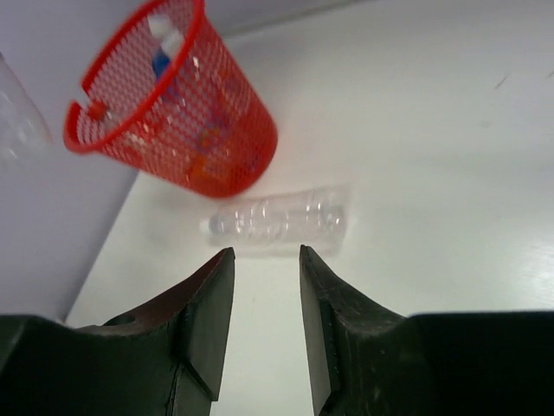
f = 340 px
Not the pixel distance, the real one: how far is the point at (x=344, y=294) from the point at (x=335, y=19)? -> 60.7 centimeters.
Please tell me the depth of the point at (x=67, y=74) as seen from the camera. -> 62.9 centimeters.
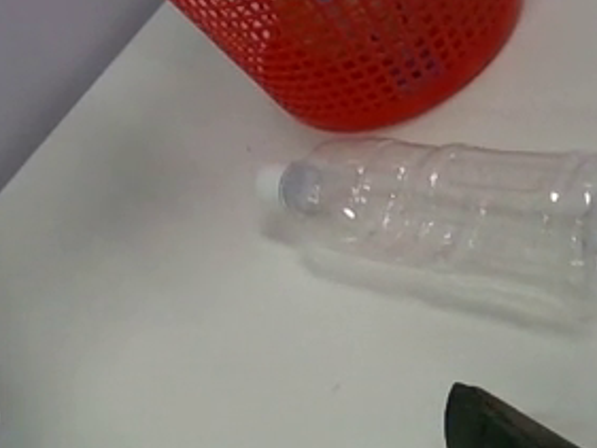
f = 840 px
Not the pixel distance, the real one: how far is the point at (x=147, y=308) from the point at (x=553, y=126)? -> 26.9 centimeters.
Please tell me the depth of the point at (x=147, y=308) as seen from the camera. -> 54.1 centimeters.
